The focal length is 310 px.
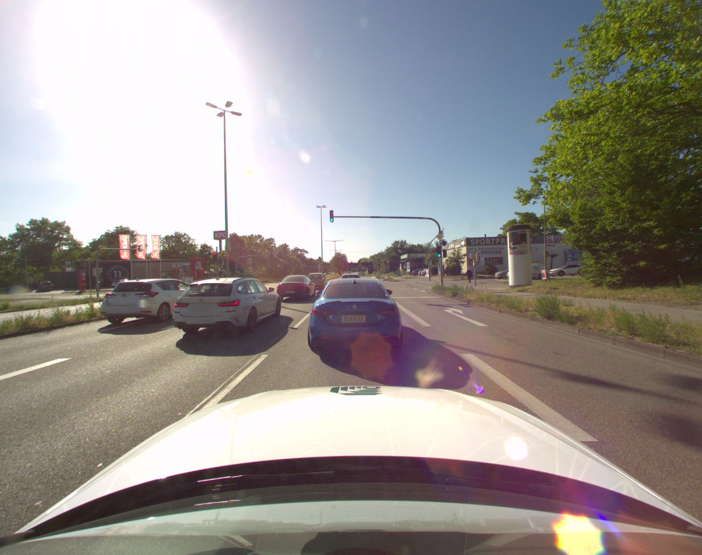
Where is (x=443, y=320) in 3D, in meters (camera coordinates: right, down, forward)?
(2.94, 1.33, 9.85)

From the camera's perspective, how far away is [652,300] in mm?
10234

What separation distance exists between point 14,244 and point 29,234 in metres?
4.03

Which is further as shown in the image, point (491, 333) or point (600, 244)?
point (600, 244)

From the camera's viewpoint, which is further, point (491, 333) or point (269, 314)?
point (269, 314)

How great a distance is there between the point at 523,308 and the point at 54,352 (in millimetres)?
12829

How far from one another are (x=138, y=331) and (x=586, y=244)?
1729cm

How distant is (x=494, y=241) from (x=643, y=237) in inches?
1713

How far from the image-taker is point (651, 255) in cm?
1230

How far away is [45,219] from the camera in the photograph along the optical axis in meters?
76.2

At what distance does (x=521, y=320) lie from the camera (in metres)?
9.68

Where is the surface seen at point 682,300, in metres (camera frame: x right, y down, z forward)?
(10.07, 0.69, 9.37)

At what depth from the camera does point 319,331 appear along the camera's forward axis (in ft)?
17.8

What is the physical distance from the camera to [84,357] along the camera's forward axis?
593 centimetres

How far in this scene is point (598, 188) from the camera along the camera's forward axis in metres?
14.3

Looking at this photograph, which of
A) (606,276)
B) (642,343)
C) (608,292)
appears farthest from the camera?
(606,276)

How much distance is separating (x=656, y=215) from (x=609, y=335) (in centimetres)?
701

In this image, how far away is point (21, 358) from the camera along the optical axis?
19.9 ft

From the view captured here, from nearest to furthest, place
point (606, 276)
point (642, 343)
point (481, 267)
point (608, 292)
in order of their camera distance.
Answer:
point (642, 343), point (608, 292), point (606, 276), point (481, 267)

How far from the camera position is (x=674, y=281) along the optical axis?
36.5 ft

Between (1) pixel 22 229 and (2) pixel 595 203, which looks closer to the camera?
(2) pixel 595 203

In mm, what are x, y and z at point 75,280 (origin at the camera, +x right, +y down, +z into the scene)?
(-53700, 503, 60001)

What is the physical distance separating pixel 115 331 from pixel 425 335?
8575mm
